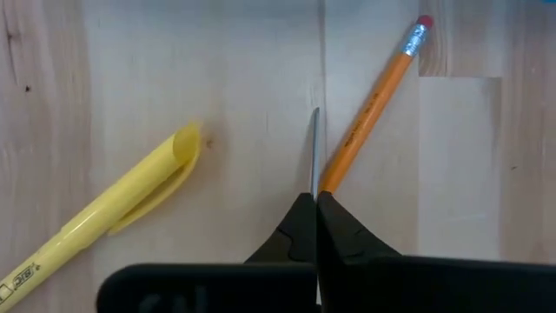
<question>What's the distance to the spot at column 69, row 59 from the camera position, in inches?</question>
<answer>4.1 inches</answer>
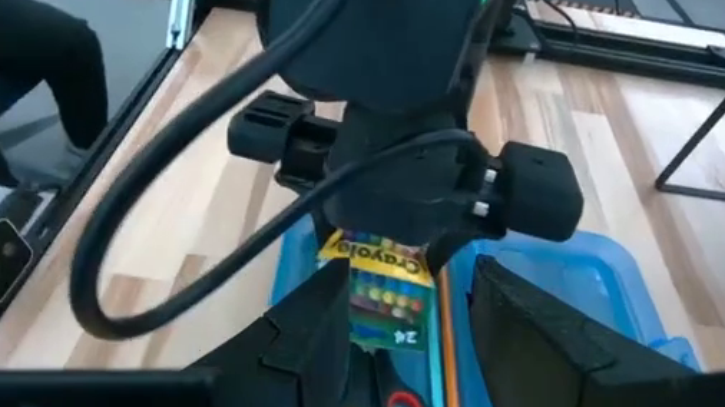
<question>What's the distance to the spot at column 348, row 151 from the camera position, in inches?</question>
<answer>7.4 inches</answer>
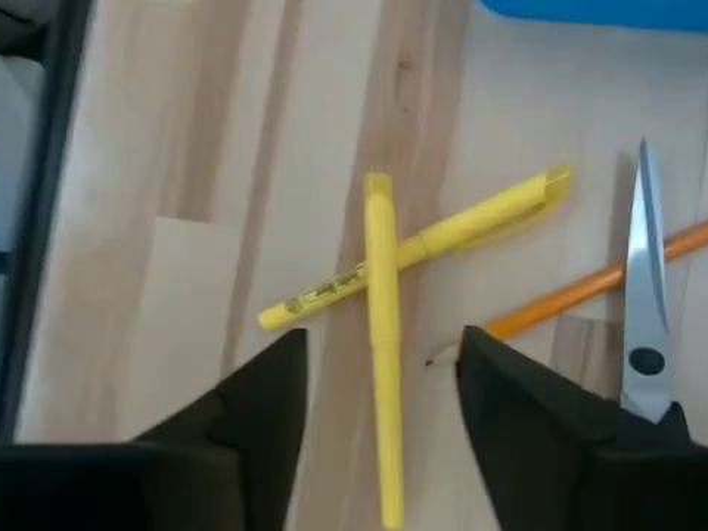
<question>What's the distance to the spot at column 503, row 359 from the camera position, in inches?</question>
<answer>3.4 inches</answer>
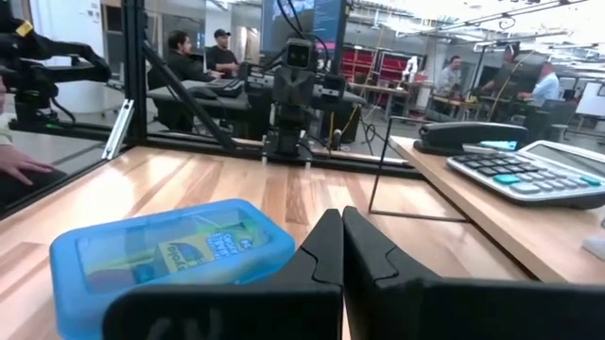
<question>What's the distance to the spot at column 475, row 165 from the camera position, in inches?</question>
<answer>13.5 inches</answer>
